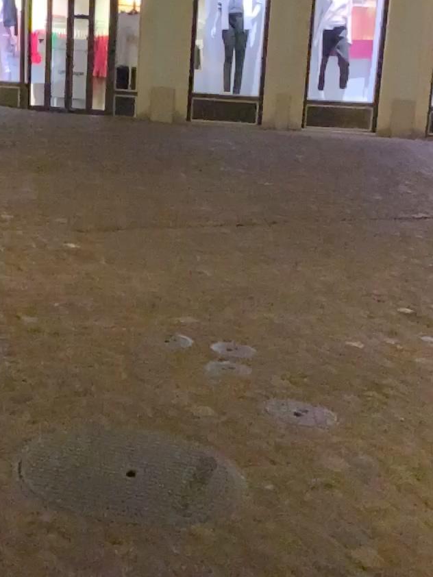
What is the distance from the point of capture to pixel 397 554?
305 centimetres

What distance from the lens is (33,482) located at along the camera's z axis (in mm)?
3168

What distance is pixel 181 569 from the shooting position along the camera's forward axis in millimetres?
2797

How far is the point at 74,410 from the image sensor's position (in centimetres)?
378

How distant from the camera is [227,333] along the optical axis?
192 inches

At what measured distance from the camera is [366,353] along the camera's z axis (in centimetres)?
479

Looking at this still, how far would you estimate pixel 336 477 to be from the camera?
138 inches

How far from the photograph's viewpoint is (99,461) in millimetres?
3383
